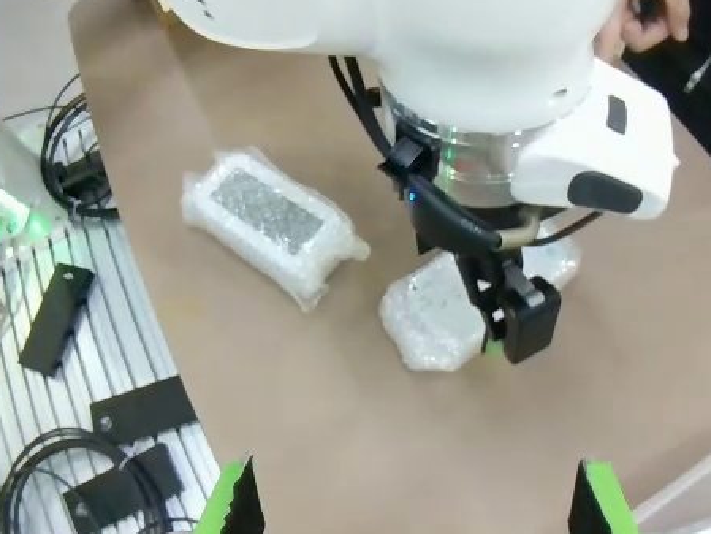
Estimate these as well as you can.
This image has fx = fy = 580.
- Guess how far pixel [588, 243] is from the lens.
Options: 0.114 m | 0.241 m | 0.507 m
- 0.507 m
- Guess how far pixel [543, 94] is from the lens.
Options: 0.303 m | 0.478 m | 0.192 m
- 0.192 m
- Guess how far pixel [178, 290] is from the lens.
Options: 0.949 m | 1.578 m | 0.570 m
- 0.570 m
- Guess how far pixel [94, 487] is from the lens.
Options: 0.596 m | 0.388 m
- 0.596 m
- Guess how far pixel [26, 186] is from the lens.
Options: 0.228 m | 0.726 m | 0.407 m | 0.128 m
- 0.726 m
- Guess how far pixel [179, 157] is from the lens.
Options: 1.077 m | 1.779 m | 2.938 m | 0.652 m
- 0.652 m
